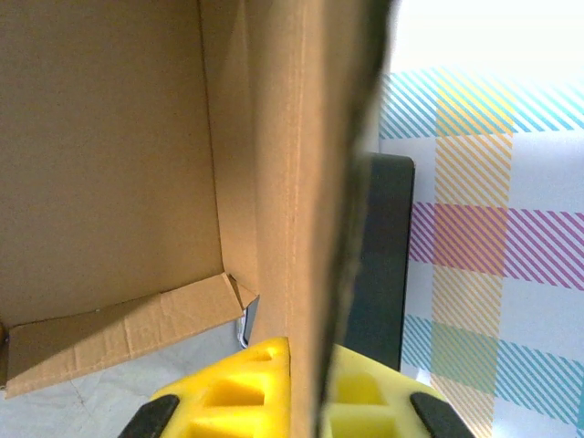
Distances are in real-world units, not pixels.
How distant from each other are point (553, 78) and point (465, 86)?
8.6cm

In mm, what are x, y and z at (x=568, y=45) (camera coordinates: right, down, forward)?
(283, -176, 358)

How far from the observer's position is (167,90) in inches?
7.81

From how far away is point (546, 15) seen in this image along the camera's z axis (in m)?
0.365

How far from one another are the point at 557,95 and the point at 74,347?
1.591ft

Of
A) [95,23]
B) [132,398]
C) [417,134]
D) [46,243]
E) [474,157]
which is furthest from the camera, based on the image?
[417,134]

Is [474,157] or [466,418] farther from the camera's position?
[466,418]

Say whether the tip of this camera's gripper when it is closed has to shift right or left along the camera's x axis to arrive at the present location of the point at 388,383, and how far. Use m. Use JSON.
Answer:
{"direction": "right", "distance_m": 0.017}

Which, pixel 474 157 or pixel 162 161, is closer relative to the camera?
pixel 162 161

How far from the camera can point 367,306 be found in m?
0.398

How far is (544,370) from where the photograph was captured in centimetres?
43.7

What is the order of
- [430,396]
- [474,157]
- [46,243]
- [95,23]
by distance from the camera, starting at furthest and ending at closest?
[474,157] > [46,243] > [95,23] > [430,396]

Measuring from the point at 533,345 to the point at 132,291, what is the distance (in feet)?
1.531

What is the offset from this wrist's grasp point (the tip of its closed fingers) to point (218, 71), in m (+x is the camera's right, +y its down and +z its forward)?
(-0.039, -0.115, 0.100)

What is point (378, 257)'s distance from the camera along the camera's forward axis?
1.328 feet

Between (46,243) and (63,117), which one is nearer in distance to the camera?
(63,117)

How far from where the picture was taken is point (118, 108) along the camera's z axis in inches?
7.50

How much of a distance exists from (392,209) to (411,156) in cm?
11.3

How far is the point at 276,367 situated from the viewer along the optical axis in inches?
2.89

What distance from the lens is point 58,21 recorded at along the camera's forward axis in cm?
16.7

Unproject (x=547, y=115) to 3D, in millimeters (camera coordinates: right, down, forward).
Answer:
(279, -112, 381)

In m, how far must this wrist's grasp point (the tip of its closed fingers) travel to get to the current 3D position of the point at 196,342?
0.250

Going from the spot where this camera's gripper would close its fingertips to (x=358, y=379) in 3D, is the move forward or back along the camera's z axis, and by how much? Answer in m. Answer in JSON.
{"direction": "back", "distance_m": 0.023}

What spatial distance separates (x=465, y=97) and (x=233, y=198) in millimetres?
350

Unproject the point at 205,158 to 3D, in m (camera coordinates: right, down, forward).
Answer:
(-0.051, -0.039, 0.225)

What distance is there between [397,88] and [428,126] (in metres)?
0.067

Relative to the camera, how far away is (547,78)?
0.374 metres
